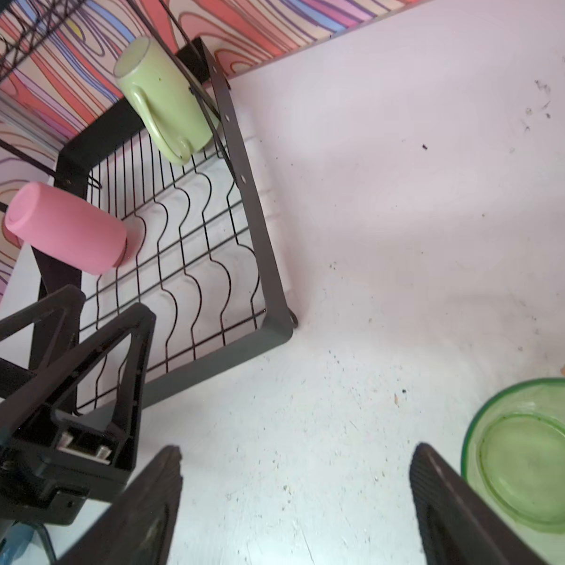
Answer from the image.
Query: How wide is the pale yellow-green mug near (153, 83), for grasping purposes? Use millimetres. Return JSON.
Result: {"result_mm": 66}
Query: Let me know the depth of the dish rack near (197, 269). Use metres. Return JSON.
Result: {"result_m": 0.349}
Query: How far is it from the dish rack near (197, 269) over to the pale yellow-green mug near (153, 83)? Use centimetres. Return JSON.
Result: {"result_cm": 19.6}
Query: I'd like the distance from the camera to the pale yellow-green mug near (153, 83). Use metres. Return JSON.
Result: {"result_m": 0.346}
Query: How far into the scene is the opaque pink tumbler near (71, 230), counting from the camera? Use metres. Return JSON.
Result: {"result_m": 0.361}
